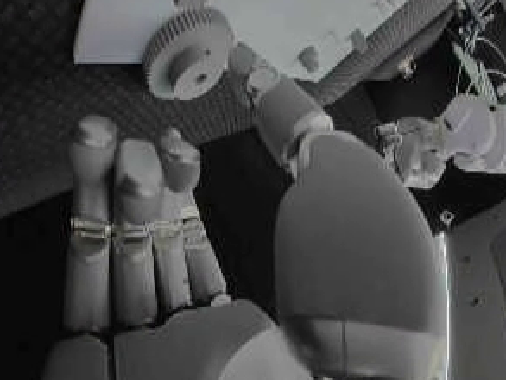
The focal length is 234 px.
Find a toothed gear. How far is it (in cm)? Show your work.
Location: (189, 51)
Edge pixels: (152, 92), (225, 19)
Span in the image = √((225 − 152)² + (92 − 19)²) = 103 px
Actual span ≈ 5.6 cm
Depth = focal length × actual span ÷ span in the image = 234 × 5.6 ÷ 103 = 12.7 cm
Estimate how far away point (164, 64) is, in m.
0.123
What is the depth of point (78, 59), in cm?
9.7
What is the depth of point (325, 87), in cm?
48.0
